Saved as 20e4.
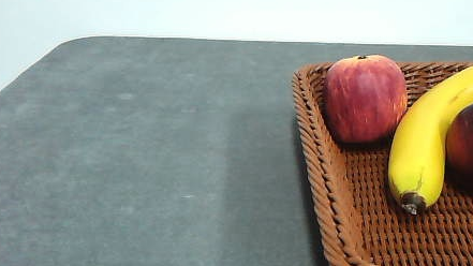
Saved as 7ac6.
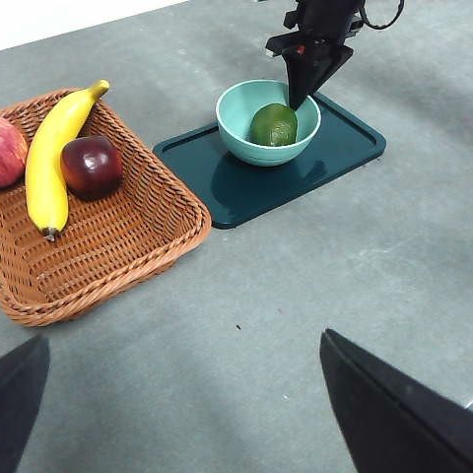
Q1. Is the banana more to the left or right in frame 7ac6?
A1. left

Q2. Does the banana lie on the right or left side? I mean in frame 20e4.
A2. right

